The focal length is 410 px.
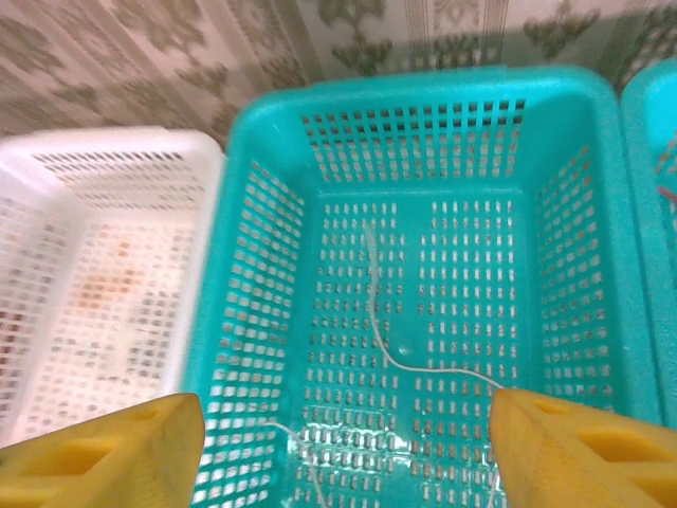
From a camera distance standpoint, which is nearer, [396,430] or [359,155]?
[396,430]

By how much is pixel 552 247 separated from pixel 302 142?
211 mm

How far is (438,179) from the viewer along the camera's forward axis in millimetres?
361

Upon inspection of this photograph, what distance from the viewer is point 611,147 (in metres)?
0.243

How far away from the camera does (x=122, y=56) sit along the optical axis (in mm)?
344

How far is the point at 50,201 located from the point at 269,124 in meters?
0.269

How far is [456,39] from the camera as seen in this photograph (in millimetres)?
306

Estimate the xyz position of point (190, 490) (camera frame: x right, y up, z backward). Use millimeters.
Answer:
(-32, -51, -88)

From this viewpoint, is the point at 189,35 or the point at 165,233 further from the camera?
the point at 165,233

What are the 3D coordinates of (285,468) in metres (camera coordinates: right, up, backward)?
(-0.045, -0.172, -0.329)

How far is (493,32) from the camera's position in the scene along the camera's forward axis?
29.7 centimetres

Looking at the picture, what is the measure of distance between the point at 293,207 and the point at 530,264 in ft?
0.668

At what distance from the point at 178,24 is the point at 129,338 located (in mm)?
283

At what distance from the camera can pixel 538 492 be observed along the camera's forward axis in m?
0.073

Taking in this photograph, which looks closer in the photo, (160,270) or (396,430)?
(396,430)

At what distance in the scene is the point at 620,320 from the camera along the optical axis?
21.5 centimetres

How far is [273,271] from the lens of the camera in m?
0.337

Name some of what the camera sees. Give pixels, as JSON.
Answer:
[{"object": "white cable", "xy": [370, 306]}]
